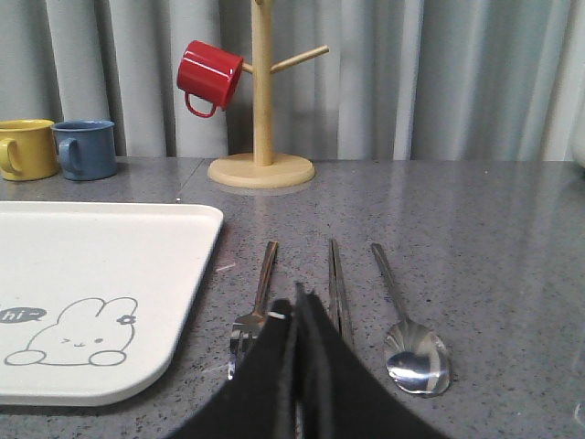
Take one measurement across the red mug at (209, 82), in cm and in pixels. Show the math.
Real size ~ 7.0 cm
Opposite edges: (178, 71), (234, 91)
Apparent size = sqrt((234 - 178)**2 + (91 - 71)**2) = 59 px
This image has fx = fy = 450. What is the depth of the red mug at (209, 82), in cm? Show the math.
Distance from the camera = focal length * real size / apparent size = 450 * 7.0 / 59 = 53.4 cm
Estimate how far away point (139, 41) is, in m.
0.659
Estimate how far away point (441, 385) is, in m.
0.242
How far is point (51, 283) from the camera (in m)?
0.340
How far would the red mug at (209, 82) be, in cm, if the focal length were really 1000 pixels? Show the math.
Distance from the camera = focal length * real size / apparent size = 1000 * 7.0 / 59 = 118.6 cm
